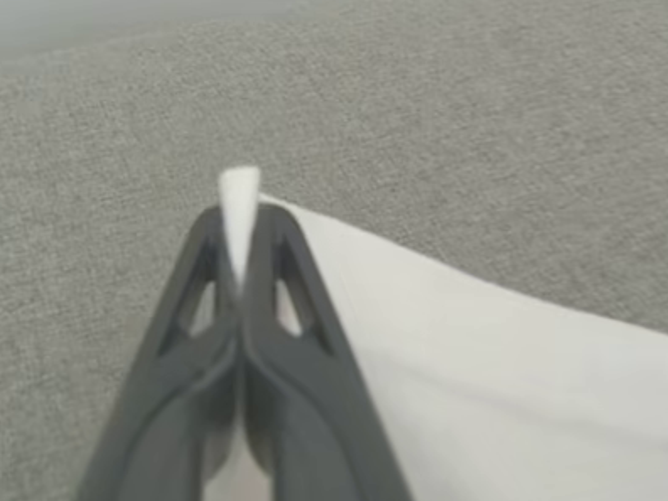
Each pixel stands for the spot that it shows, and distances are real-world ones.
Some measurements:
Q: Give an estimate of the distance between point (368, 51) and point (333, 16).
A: Going straight from point (368, 51) to point (333, 16) covers 23 millimeters.
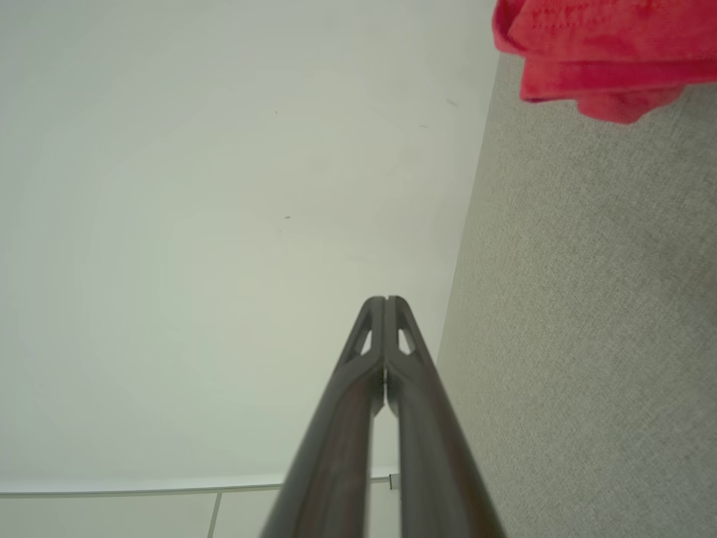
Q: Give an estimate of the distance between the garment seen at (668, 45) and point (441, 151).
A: Going straight from the garment seen at (668, 45) to point (441, 151) covers 476 millimeters.
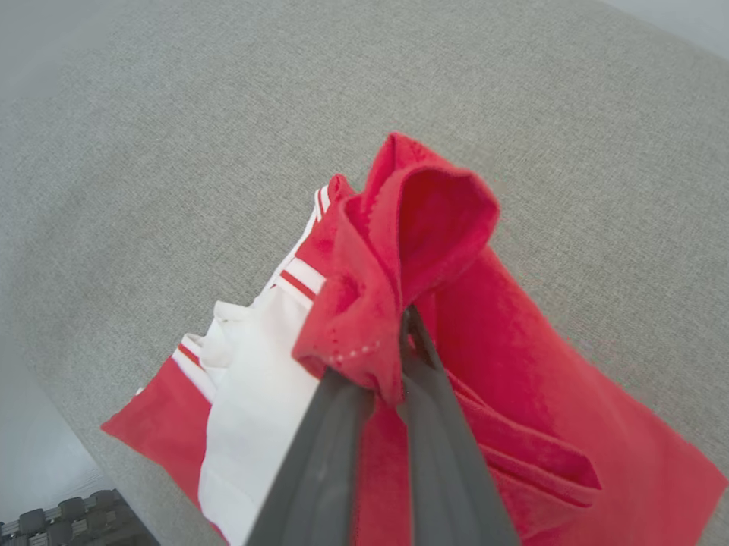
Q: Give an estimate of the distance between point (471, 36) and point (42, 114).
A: Going straight from point (471, 36) to point (42, 114) covers 324 millimeters.
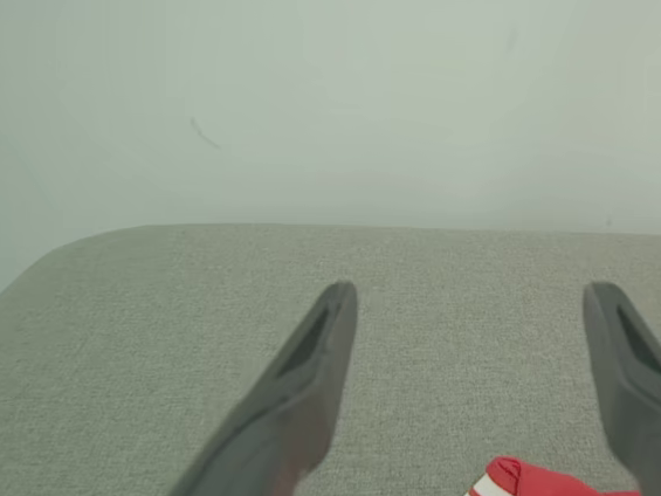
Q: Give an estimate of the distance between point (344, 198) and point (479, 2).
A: Going straight from point (344, 198) to point (479, 2) covers 252 millimeters.
